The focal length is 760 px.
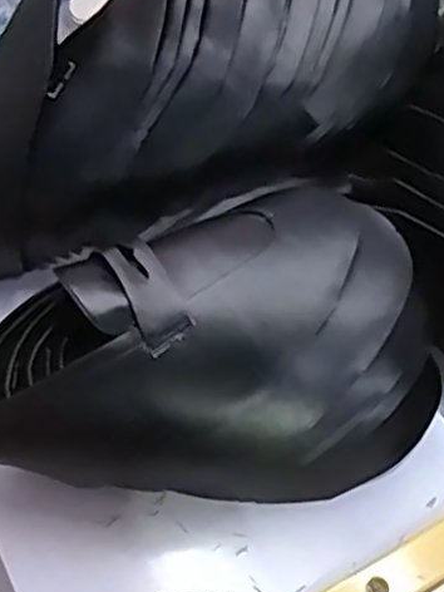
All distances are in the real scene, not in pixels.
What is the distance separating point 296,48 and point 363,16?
0.219 feet

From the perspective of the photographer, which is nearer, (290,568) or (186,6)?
(290,568)

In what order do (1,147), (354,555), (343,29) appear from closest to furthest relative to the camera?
(354,555) < (1,147) < (343,29)

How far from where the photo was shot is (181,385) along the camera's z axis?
39.9 cm

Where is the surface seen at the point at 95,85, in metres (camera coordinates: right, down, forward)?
(-0.083, -0.137, 0.511)

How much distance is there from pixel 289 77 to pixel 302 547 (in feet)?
1.029

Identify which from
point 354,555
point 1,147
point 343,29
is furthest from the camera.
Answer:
point 343,29

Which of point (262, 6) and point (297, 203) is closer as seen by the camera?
point (297, 203)

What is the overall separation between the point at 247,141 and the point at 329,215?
115 millimetres

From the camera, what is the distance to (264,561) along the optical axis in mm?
441

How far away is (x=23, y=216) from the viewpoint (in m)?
0.510

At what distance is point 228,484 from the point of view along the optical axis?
0.443 m

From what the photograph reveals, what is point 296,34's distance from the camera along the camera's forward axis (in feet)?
1.777

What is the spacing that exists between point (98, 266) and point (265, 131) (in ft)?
0.596

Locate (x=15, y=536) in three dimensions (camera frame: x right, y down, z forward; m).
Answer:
(-0.121, 0.141, 0.432)

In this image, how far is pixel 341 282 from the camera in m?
0.422

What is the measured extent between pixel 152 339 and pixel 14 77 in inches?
8.31

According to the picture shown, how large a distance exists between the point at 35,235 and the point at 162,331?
16.3 cm

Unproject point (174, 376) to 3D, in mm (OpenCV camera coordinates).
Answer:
(-25, 43, 398)

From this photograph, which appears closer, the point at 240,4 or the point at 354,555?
the point at 354,555

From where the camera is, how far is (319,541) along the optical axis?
1.483 ft

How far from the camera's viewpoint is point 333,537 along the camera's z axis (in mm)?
454

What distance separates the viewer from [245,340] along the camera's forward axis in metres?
0.405
